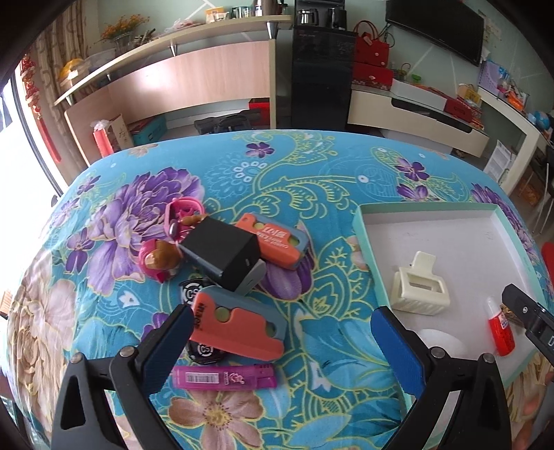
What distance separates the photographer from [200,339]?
116 mm

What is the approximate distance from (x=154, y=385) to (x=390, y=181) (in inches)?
12.80

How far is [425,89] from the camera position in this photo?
87.3cm

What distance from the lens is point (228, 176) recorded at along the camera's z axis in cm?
26.7

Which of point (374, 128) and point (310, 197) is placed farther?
point (374, 128)

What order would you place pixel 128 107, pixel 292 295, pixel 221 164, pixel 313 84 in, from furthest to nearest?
pixel 128 107, pixel 313 84, pixel 221 164, pixel 292 295

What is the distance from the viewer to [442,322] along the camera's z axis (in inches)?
5.91

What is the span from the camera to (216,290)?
13.7 centimetres

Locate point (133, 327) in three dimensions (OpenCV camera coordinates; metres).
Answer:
(-0.137, 0.077, 0.152)

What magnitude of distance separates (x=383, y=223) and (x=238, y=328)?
18.6 centimetres

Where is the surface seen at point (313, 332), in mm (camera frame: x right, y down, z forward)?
(26, 71, 159)

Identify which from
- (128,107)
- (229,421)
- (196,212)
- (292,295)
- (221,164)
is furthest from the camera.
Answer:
(128,107)

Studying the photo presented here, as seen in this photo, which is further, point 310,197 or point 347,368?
point 310,197

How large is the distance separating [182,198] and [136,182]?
0.134m

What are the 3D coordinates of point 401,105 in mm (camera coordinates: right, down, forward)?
(744, -859, 950)

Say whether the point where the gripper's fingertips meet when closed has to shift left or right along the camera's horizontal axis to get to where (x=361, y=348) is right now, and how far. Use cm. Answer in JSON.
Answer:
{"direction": "right", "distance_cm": 6.5}

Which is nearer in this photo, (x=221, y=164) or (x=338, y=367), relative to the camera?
(x=338, y=367)

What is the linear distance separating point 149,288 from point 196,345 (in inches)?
3.39

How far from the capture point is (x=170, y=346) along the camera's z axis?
78 mm

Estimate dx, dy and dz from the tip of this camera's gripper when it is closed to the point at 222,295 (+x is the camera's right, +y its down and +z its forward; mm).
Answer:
(-39, 0, 6)

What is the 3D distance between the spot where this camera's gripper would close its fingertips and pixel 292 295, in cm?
5.2

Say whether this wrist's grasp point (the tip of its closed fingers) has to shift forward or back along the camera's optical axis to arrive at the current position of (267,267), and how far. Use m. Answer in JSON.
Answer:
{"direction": "forward", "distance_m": 0.068}

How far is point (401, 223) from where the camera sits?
22.0 centimetres

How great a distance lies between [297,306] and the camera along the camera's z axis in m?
0.174

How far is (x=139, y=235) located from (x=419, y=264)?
301mm

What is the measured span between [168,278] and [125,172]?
0.878ft

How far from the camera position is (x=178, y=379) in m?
0.123
